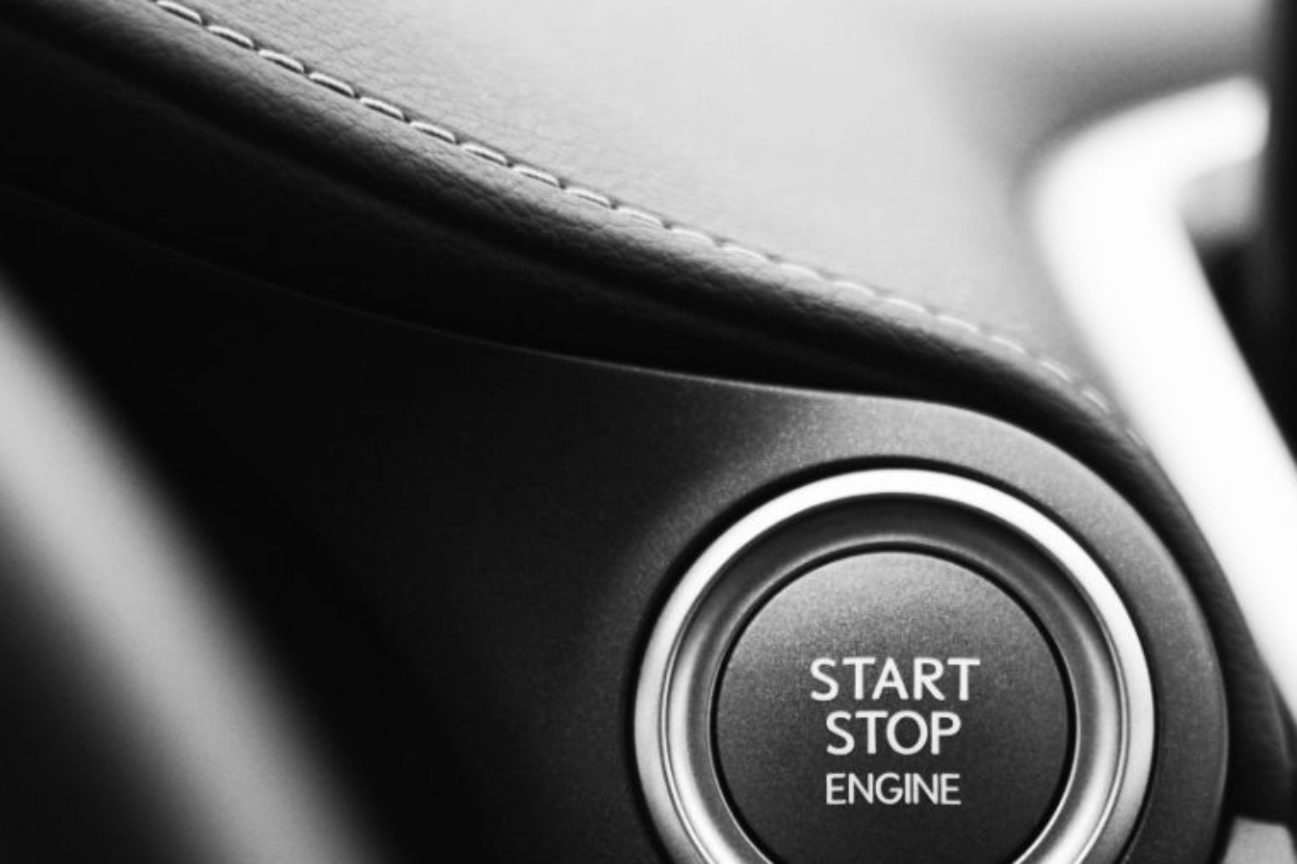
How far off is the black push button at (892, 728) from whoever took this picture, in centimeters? 30 centimeters
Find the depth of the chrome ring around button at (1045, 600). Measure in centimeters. 31 centimeters
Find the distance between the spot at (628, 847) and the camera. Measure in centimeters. 30 centimeters
